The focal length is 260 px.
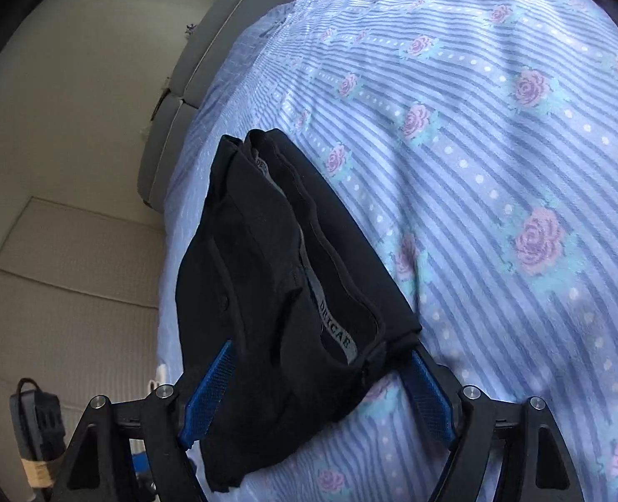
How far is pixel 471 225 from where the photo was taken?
0.285ft

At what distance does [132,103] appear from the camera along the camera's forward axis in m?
1.33

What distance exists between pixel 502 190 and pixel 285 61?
44.9 cm

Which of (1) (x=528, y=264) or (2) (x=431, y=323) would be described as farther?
(2) (x=431, y=323)

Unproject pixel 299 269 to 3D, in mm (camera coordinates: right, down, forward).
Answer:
(-5, 10, 140)

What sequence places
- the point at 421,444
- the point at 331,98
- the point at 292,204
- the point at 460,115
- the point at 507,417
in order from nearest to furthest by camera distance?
the point at 507,417 → the point at 421,444 → the point at 460,115 → the point at 292,204 → the point at 331,98

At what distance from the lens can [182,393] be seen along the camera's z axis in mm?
69

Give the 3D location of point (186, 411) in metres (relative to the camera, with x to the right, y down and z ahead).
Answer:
(-0.039, 0.049, 0.062)

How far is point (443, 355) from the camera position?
83 mm

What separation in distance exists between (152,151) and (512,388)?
2009 mm

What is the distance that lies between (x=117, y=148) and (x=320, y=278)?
2.29 m

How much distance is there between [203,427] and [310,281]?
3.59 inches

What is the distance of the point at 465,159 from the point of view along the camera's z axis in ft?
0.30

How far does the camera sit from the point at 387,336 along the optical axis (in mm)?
93

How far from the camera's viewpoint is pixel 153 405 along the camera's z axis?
2.33 inches

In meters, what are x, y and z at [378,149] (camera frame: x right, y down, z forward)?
(0.040, -0.060, 0.138)

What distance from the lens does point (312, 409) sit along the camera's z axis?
107mm

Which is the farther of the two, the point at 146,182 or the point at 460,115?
the point at 146,182

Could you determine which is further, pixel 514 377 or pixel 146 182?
pixel 146 182

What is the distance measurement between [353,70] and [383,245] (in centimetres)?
16.7

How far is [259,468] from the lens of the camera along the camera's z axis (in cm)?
15.1

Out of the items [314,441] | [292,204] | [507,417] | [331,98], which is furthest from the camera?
[331,98]

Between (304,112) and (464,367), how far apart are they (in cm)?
24.9
